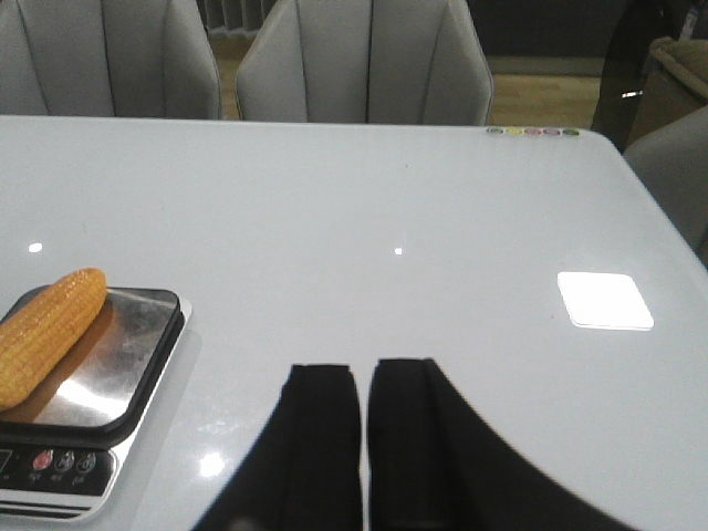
| distant one of the spot at (267, 27), the spot at (135, 492) | The spot at (267, 27) |
| camera distance difference the spot at (211, 354) vs the spot at (643, 483) | 9.1cm |
| farther one between the spot at (285, 329) and the spot at (446, 490) | The spot at (285, 329) |
